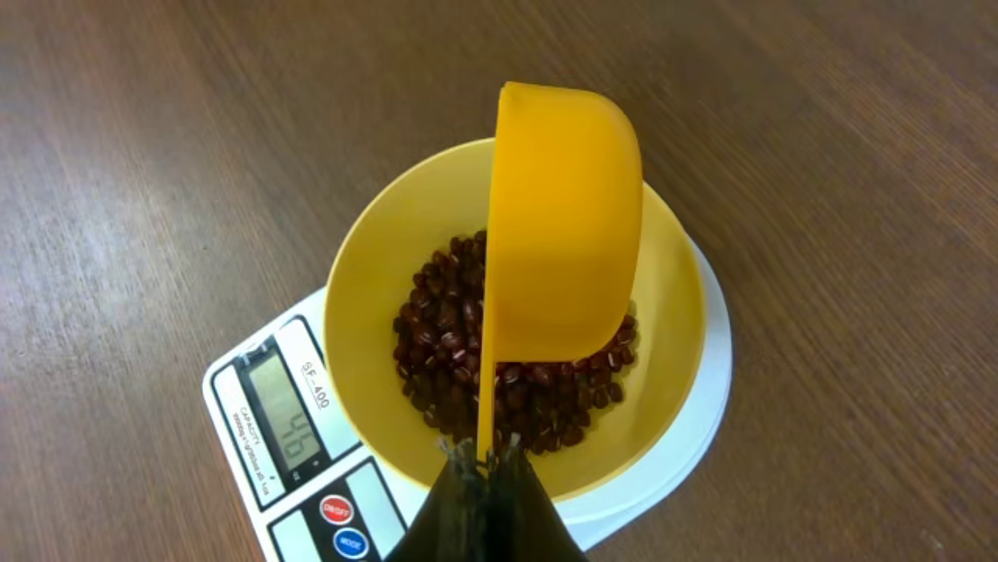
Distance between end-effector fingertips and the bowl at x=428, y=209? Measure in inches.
Measured from the fingertips, the bowl at x=428, y=209 is 4.6 inches away.
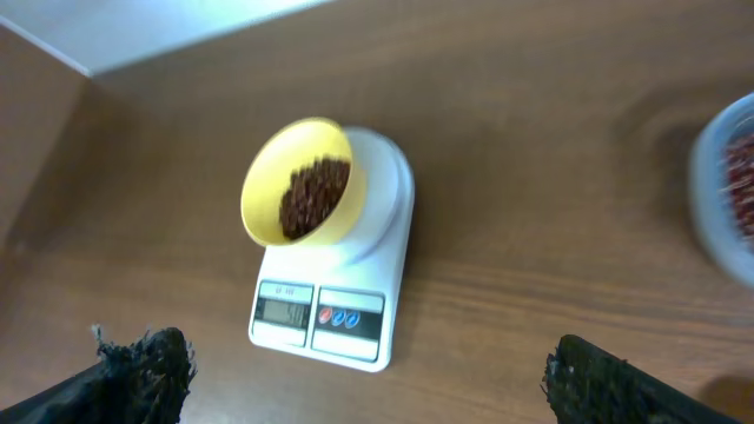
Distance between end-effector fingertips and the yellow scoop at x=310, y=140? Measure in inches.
Measured from the fingertips, the yellow scoop at x=310, y=140 is 11.6 inches away.
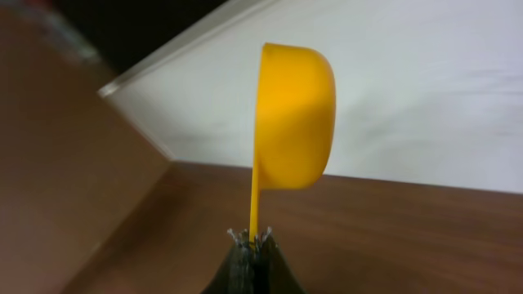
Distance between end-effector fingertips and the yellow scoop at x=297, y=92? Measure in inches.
Measured from the fingertips, the yellow scoop at x=297, y=92 is 2.4 inches away.
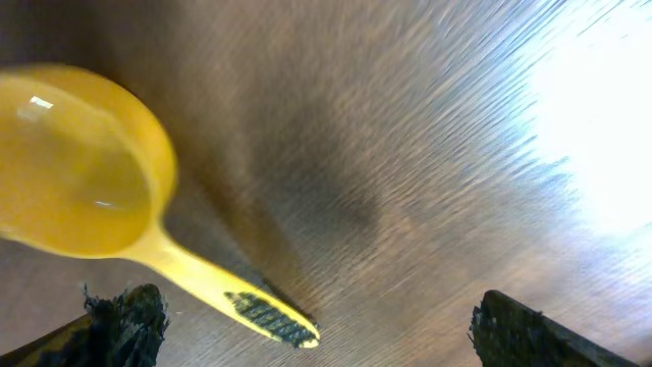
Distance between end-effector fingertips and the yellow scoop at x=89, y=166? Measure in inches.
Measured from the fingertips, the yellow scoop at x=89, y=166 is 3.7 inches away.
